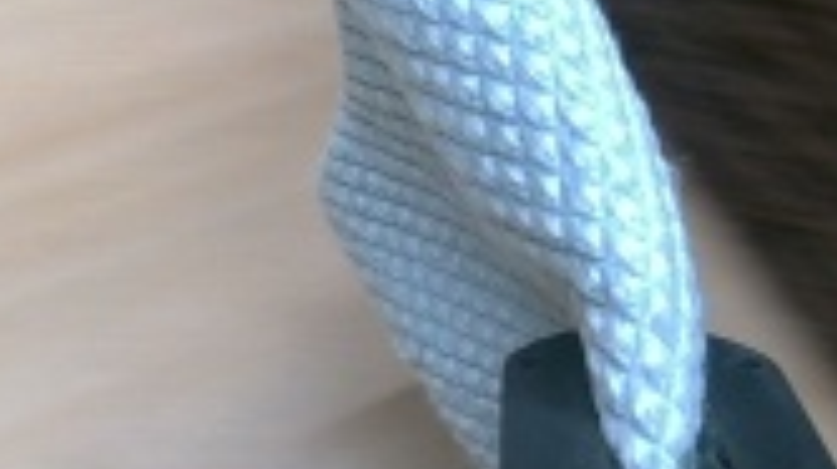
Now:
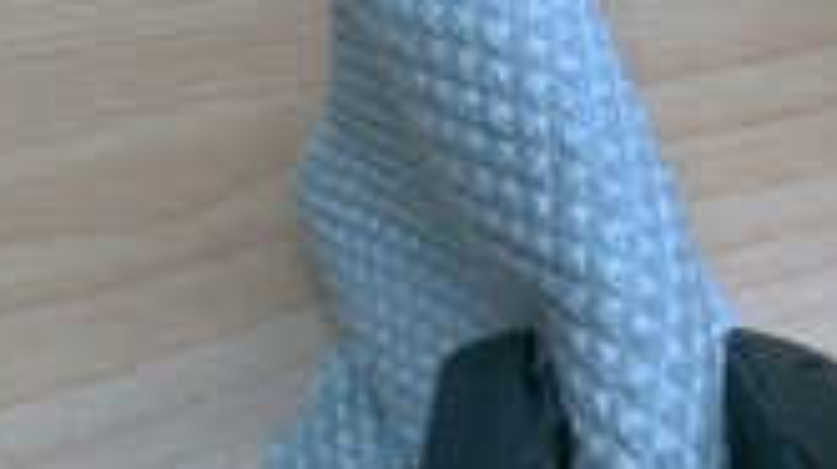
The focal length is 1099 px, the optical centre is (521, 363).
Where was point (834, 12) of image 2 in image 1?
[198, 92]
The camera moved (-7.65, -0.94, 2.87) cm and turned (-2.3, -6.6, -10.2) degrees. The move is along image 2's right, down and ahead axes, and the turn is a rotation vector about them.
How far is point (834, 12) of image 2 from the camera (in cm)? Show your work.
In image 1: (198, 92)
Lens distortion: small
With the camera's turn undone = (198, 92) rotated by (2.3, 6.6, 10.2) degrees = (384, 11)
Disparity in x = 384 - 834 = -450 px
Pixels from centre = 384 - 521 = -137 px
Depth = (focal length * move right - pixels from centre * move ahead) / disparity = (1099 * (-7.65) - (-137) * 2.87) / (-450) = (-8407.35 - (-393.19)) / (-450) = -8014.16 / (-450) = 17.8 cm
